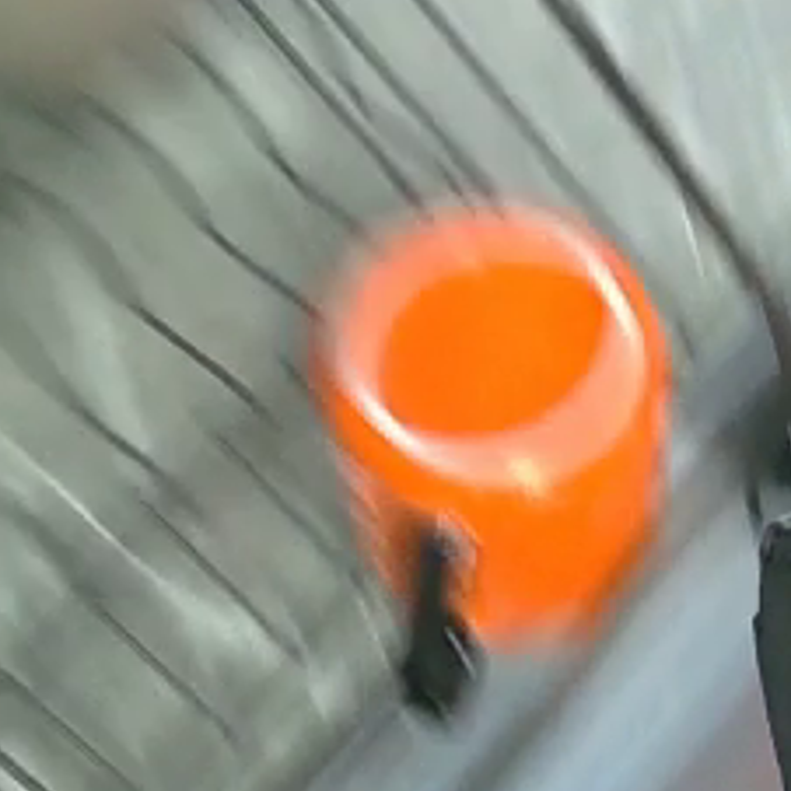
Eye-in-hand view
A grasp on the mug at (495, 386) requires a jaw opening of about 0.083 metres.
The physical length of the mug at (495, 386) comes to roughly 0.118 metres.
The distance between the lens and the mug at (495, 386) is 0.335 metres.
